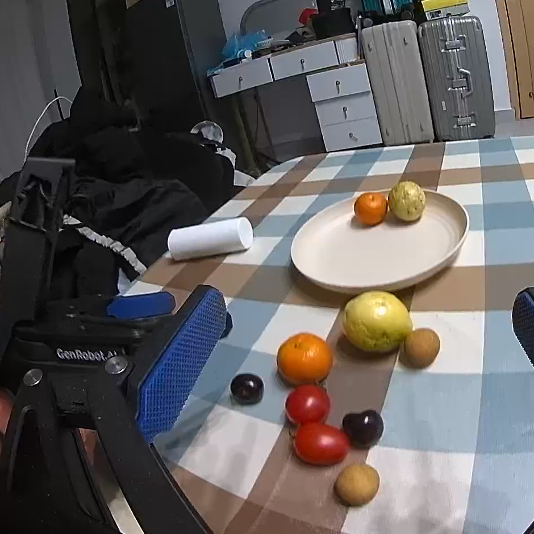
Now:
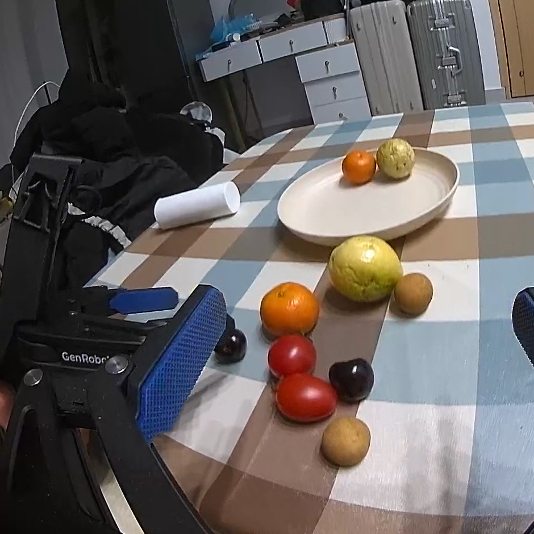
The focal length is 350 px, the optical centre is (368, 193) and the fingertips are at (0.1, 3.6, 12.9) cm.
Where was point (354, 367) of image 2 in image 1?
[366, 418]
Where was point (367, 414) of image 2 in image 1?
[377, 459]
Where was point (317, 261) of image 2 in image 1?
[330, 307]
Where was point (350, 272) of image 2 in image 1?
[363, 328]
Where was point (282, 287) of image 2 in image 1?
[298, 338]
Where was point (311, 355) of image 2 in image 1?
[325, 404]
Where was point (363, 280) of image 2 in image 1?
[375, 336]
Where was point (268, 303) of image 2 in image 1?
[285, 353]
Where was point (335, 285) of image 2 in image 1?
[348, 336]
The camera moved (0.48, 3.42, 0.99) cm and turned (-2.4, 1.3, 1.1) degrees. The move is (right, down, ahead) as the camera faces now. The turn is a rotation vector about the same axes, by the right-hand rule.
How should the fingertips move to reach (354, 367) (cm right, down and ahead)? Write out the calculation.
Match in image 1: (366, 418)
Lens distortion: too large to triangulate
Estimated depth ≈ 18.4 cm
Right of the camera ≈ -0.8 cm
Down from the camera ≈ 10.1 cm
From the fingertips = (right, down, depth) - fingertips = (-0.8, 10.1, 18.4) - (0.1, 3.6, 12.9) = (-0.9, 6.5, 5.5) cm
Would closing now pinch that exact spot? no
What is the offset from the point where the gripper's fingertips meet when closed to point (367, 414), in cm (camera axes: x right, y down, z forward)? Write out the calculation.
Match in image 1: (377, 459)
Lens distortion: too large to triangulate
Estimated depth ≈ 17.4 cm
Right of the camera ≈ 0.0 cm
Down from the camera ≈ 12.8 cm
From the fingertips = (right, down, depth) - fingertips = (0.0, 12.8, 17.4) - (0.1, 3.6, 12.9) = (-0.1, 9.2, 4.5) cm
Would closing now pinch that exact spot? no
